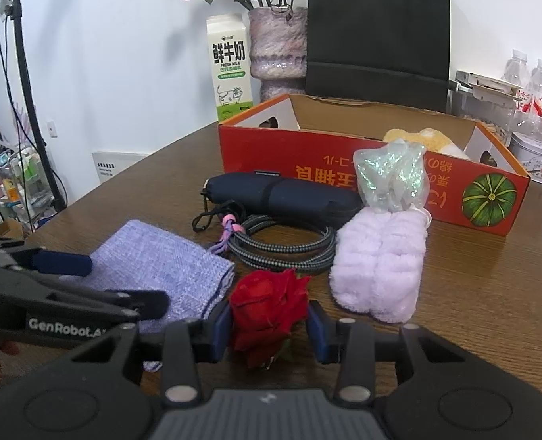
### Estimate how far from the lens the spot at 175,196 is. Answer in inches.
12.9 inches

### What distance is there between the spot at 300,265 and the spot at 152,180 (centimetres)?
26.6 centimetres

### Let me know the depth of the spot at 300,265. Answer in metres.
0.193 metres

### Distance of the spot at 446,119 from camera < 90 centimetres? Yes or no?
yes

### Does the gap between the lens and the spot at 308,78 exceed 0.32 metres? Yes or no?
yes

